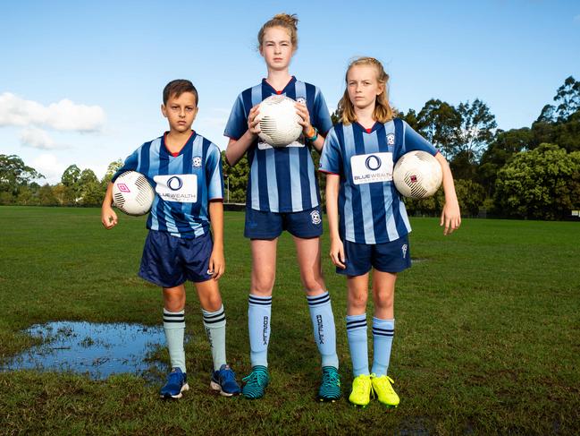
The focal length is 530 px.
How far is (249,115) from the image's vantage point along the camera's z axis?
11.2ft

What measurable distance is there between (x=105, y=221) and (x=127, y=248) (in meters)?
11.6

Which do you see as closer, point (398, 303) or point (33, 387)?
point (33, 387)

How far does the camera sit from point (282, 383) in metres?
3.87

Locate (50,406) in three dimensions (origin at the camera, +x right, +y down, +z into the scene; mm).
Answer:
(-1494, 1177, 3320)

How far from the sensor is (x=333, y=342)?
12.4 ft

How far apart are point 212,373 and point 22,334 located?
2391mm

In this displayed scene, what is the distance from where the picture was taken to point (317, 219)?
12.1ft

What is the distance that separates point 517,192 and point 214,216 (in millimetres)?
51957

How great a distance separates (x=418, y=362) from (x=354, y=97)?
89.9 inches

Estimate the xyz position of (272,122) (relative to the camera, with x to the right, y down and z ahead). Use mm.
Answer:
(-112, -601, 3346)

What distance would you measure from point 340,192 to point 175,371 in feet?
5.53

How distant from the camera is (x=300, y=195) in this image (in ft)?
11.8

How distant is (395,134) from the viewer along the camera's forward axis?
356 centimetres

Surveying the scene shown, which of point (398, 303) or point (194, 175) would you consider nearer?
point (194, 175)

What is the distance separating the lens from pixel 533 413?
3316 mm

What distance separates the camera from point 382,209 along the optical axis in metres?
3.47

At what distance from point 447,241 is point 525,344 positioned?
1319 centimetres

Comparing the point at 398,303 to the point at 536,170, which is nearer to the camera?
the point at 398,303

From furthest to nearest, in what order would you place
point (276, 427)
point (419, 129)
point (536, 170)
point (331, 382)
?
point (419, 129)
point (536, 170)
point (331, 382)
point (276, 427)

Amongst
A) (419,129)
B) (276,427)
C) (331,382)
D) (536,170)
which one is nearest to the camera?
(276,427)

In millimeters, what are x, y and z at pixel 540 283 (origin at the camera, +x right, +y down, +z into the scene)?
(4269, 1113, 9078)

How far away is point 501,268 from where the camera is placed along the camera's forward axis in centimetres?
1120
